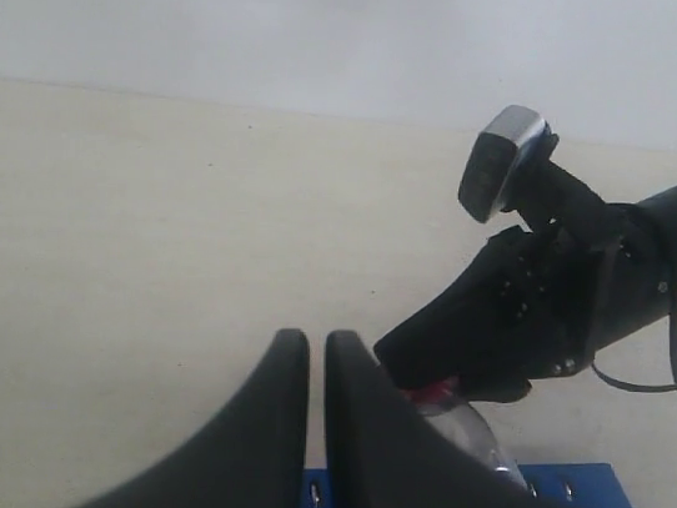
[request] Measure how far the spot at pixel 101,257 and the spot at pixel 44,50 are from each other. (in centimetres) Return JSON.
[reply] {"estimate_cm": 32.5}
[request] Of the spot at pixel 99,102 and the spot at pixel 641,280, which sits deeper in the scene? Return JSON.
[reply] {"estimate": "spot at pixel 99,102"}
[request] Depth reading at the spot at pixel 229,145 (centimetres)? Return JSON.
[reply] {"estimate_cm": 61.8}
